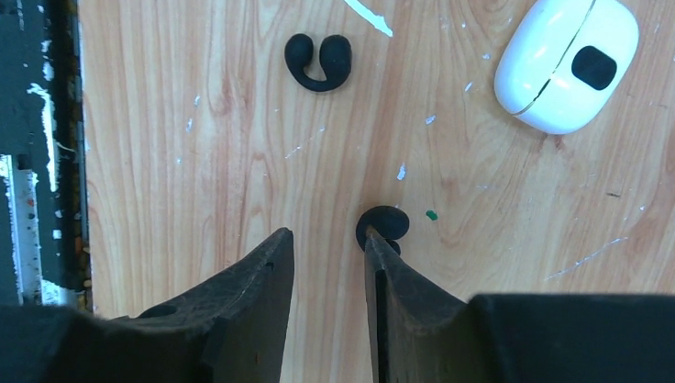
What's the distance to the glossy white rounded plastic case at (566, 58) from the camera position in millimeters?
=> Looks like 143 mm.
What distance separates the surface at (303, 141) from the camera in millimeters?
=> It's 171 mm away.
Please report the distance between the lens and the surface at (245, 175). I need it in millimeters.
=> It's 174 mm away.
